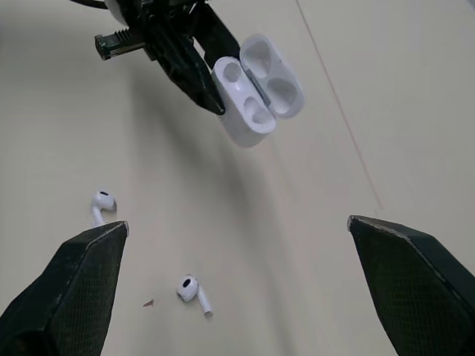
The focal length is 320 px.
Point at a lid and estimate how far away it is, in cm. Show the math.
Pixel: (273, 77)
Edge pixels: (248, 39), (296, 113)
Span in the image = sqrt((296 - 248)^2 + (113 - 39)^2) = 88 px
Actual span ≈ 5.8 cm
Depth = focal length * actual span / span in the image = 320 * 5.8 / 88 = 21.1 cm
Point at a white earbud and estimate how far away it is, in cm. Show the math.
Pixel: (102, 200)
Edge pixels: (91, 208), (115, 208)
Span in the image = 115 - 91 = 24 px
Actual span ≈ 1.8 cm
Depth = focal length * actual span / span in the image = 320 * 1.8 / 24 = 24.0 cm
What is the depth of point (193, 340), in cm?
21.0
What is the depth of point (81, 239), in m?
0.080
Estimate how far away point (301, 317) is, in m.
0.235
